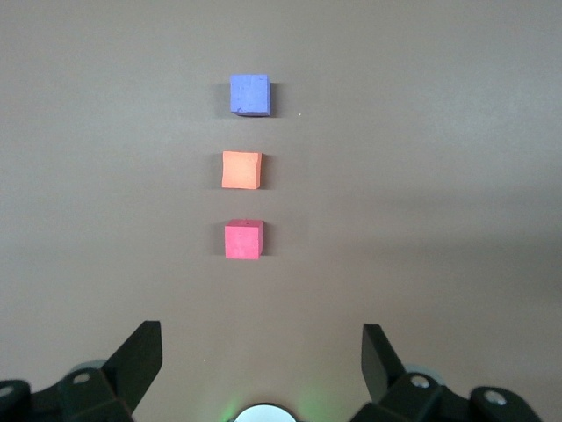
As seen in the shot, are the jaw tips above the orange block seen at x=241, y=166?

No.

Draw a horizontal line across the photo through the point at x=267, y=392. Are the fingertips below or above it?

Above.

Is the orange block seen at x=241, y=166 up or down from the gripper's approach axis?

Up.

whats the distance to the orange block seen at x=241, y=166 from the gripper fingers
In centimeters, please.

43.6cm.

